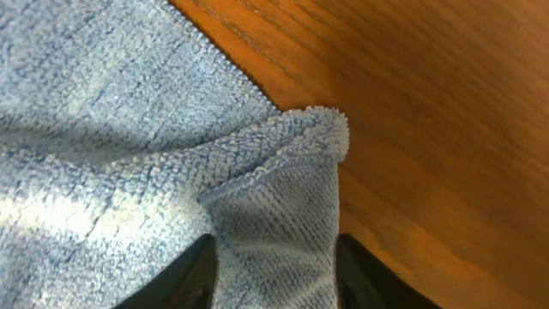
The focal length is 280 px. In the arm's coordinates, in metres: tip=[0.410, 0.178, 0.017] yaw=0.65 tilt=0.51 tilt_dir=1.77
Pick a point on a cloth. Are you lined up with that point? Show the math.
Cloth: at (283, 154)
Spot straight below the gripper: (265, 247)
Error right in the picture ≈ 0.005 m
Error up in the picture ≈ 0.035 m
Picture right, in the arm's axes = (cos(yaw), sin(yaw)) = (cos(0.65), sin(0.65)) = (0.796, 0.605)
Picture up, in the arm's axes = (-sin(yaw), cos(yaw)) = (-0.605, 0.796)
Move = error right * picture right + error up * picture up = 0.005 * (0.796, 0.605) + 0.035 * (-0.605, 0.796) = (-0.017, 0.031) m
Target = tip + move = (0.410, 0.178) + (-0.017, 0.031) = (0.393, 0.209) m
Distance to move = sqrt((-0.017)^2 + 0.031^2) = 0.035 m
Lined up (within 0.02 m)? 0.035 >= 0.02, so no
